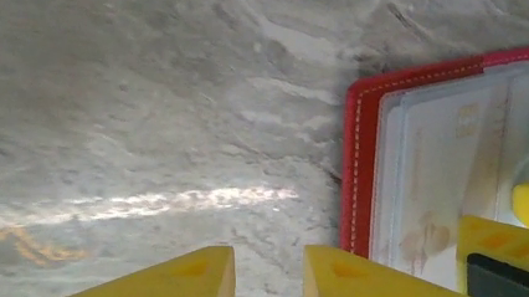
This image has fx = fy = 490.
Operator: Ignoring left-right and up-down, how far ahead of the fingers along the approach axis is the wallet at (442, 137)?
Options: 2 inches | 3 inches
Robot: 3 inches
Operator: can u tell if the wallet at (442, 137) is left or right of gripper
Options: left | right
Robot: right
